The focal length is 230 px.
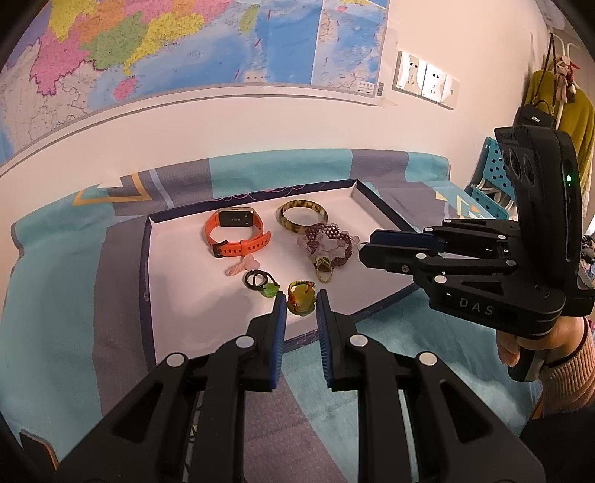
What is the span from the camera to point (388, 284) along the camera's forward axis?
9.08 inches

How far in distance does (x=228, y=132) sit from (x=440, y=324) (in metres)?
0.370

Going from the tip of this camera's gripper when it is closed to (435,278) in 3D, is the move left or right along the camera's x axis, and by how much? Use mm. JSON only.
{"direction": "right", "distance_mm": 72}

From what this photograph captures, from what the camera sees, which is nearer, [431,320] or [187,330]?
[187,330]

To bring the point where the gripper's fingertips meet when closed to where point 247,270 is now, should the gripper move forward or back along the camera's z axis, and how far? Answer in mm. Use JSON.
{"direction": "forward", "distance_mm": 91}

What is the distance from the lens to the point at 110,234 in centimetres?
22.7

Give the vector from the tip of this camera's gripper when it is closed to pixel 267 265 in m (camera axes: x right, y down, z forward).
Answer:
(-0.032, -0.008, 0.100)

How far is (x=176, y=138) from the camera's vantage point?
0.887ft

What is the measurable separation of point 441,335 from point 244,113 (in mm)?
377

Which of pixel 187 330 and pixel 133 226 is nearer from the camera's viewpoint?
pixel 187 330

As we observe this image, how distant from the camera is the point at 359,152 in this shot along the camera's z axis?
409mm

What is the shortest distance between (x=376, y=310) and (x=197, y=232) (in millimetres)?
212

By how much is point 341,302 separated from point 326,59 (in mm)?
349

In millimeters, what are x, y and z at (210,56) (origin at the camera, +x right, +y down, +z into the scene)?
(-118, -243, 212)

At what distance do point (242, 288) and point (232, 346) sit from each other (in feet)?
0.439

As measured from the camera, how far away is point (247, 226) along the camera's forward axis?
10.53 inches

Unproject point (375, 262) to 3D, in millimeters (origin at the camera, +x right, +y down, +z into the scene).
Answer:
(55, 17, 159)

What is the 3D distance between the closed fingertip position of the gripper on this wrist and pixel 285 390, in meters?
0.080

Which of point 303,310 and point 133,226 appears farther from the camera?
point 133,226

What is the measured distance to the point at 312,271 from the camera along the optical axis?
0.762ft

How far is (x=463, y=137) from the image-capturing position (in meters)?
0.532

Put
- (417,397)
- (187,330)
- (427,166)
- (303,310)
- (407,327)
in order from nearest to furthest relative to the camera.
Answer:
(417,397), (303,310), (187,330), (407,327), (427,166)

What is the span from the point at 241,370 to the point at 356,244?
22.3 cm

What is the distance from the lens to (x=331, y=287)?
0.221 m

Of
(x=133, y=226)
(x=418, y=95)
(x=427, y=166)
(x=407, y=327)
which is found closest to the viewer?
(x=407, y=327)

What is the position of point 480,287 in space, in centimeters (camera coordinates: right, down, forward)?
(9.6, 2.5, 9.1)

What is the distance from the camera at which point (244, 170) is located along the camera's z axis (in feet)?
1.085
